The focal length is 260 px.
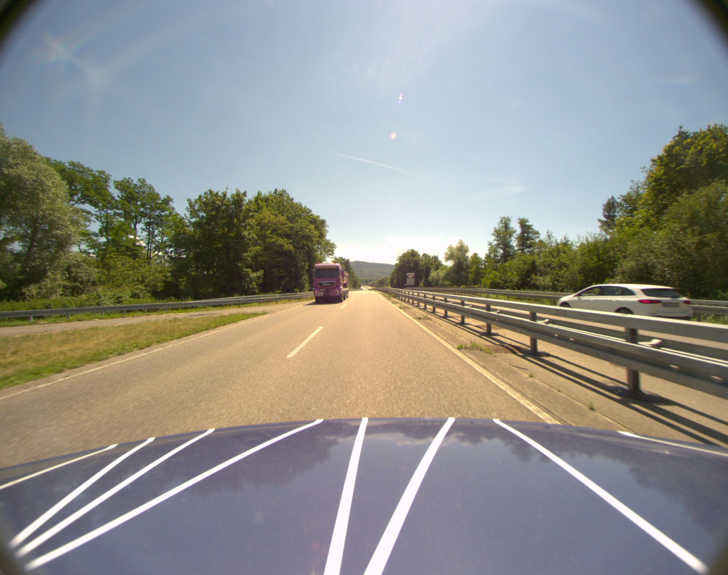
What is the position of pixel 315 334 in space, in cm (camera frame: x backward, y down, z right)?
(-871, 150, -171)

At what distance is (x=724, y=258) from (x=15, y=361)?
2668 centimetres

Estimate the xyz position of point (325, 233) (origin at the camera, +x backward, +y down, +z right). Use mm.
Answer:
(-40524, -9012, -6407)

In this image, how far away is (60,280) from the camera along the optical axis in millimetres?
22126

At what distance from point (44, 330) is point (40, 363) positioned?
31.9ft

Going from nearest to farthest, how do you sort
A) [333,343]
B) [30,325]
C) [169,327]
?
[333,343] → [169,327] → [30,325]

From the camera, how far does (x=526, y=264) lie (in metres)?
27.6

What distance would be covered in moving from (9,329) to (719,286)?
35311 millimetres

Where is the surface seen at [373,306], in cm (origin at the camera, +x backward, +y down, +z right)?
(-1922, 119, 63)

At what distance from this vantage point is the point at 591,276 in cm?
1985

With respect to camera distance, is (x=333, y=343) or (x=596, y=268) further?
(x=596, y=268)

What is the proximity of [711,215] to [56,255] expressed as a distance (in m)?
50.7

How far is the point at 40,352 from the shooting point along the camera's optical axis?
679 centimetres

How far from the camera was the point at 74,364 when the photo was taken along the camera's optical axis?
562 centimetres

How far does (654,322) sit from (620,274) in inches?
583

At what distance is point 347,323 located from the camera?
35.9ft

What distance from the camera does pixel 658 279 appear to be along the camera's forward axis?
15.2m

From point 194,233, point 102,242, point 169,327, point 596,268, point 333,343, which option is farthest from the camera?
point 102,242

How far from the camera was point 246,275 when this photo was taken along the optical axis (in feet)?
81.0

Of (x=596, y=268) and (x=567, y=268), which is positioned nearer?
(x=596, y=268)

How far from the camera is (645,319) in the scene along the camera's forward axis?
28.2ft

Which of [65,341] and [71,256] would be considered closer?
[65,341]

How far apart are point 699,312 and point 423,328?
7699 mm
